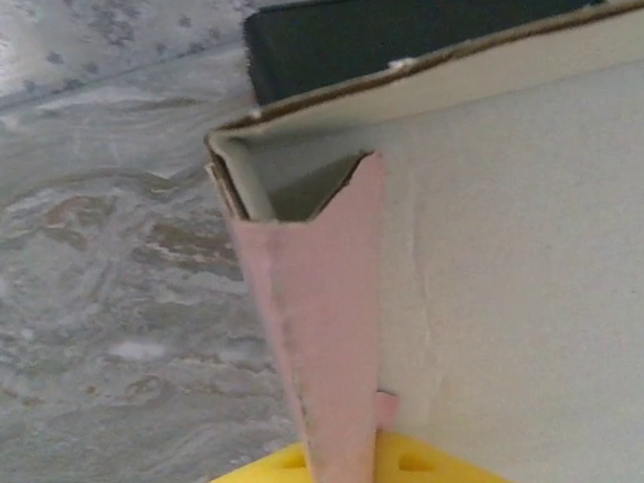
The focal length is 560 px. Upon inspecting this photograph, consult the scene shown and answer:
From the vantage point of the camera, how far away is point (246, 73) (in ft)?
1.636

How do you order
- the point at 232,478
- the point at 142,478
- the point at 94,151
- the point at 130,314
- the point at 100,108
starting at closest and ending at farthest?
the point at 232,478 < the point at 142,478 < the point at 130,314 < the point at 94,151 < the point at 100,108

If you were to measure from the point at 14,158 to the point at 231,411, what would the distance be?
27.2 centimetres

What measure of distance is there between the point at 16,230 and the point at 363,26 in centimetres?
29.2

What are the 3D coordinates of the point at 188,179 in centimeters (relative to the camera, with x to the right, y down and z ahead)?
(-10.0, -4.6, 42.5)

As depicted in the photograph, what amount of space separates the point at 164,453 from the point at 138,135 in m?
0.256

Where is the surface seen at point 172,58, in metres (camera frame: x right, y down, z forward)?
(-0.135, -0.166, 0.517)

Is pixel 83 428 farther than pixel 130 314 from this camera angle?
No

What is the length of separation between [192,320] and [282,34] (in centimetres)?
22.0

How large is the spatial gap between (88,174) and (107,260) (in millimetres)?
85

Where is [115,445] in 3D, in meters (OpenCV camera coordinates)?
(-0.114, 0.113, 0.310)

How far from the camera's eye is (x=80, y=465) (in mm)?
304

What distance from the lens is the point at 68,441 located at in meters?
0.312

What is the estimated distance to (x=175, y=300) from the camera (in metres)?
0.364

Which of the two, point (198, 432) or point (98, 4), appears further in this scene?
point (98, 4)

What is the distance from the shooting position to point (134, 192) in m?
0.418

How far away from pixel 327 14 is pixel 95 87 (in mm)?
208

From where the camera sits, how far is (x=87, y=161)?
1.433ft

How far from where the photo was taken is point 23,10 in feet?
1.467

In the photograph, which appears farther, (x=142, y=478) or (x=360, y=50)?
(x=360, y=50)

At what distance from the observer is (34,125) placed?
45.9 cm

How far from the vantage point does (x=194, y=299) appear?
36.5 centimetres

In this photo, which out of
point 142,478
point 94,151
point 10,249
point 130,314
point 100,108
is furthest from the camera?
point 100,108
